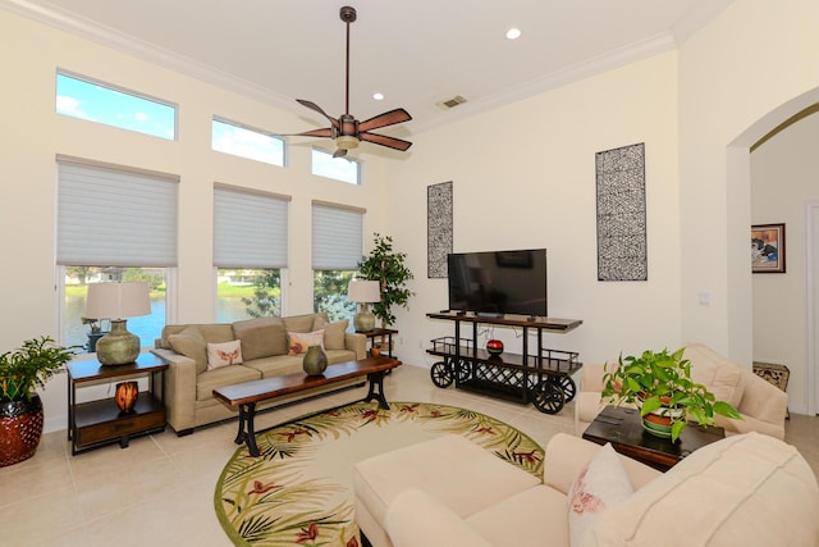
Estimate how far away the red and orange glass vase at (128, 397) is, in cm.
334.8
